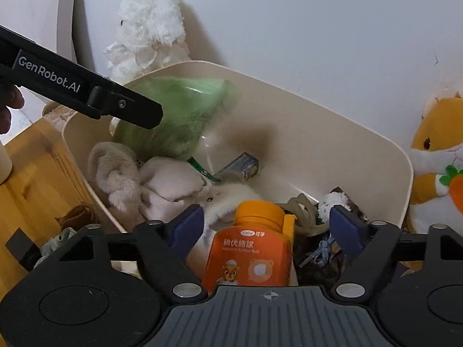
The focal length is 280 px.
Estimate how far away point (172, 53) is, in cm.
34.2
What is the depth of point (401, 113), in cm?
30.6
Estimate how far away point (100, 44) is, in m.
0.516
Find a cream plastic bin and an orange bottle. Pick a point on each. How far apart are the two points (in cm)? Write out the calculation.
Cream plastic bin: at (308, 149), depth ≈ 29.0 cm
Orange bottle: at (250, 252), depth ≈ 15.9 cm
Difference across the image ≈ 8.1 cm
Depth difference = 29.0 − 15.9 = 13.1 cm
Total distance = √(difference across the image² + depth difference²) = √(8.1² + 13.1²) = 15.4 cm
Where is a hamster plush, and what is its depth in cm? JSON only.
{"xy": [462, 184], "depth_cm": 21.5}
